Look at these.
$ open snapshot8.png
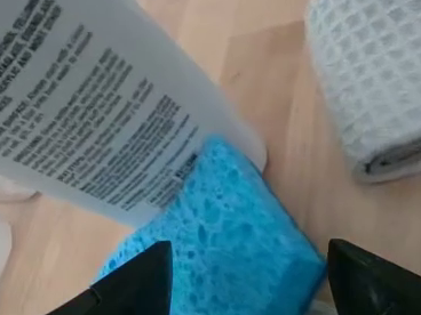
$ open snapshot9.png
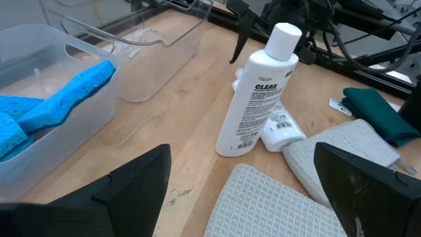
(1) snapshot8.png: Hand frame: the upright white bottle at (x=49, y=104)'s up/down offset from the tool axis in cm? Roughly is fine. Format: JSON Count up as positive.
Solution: {"up_cm": 4}
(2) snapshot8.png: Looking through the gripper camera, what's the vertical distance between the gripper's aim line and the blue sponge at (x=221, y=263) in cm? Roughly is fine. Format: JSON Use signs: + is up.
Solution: {"up_cm": -1}
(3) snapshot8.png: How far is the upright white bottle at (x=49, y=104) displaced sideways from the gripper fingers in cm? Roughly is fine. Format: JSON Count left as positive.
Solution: {"left_cm": 5}
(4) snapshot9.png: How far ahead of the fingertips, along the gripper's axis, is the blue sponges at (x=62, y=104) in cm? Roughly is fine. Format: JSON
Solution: {"value_cm": 12}
